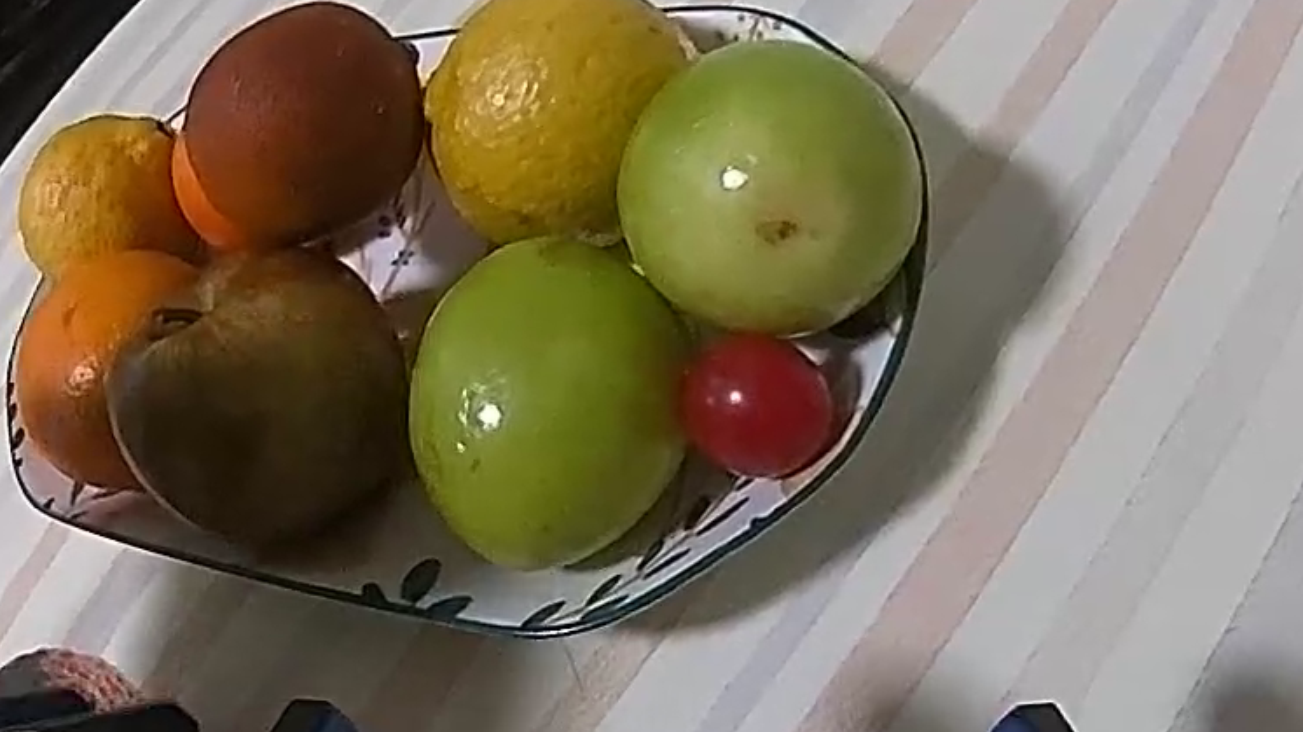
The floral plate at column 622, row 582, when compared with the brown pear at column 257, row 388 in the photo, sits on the right.
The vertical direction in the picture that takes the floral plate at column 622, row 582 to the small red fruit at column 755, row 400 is up.
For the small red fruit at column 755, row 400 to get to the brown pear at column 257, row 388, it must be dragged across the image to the left.
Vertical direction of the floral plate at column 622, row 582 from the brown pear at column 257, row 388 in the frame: down
